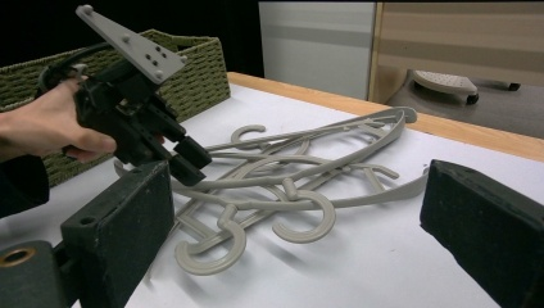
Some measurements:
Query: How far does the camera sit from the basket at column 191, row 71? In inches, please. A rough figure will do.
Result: 20 in.
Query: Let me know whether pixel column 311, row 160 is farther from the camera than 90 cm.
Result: No.
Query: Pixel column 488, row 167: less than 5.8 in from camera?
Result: No.
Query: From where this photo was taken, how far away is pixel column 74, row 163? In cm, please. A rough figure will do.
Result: 41 cm.
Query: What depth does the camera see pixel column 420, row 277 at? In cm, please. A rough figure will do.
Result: 24 cm.
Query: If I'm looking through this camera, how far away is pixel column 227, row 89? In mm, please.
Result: 576 mm.
